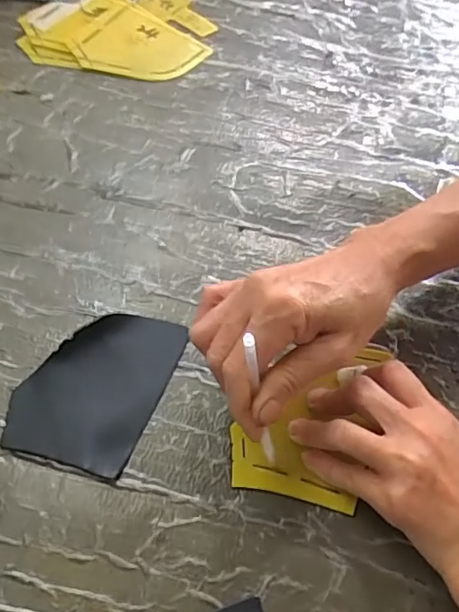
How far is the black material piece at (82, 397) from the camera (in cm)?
34.7
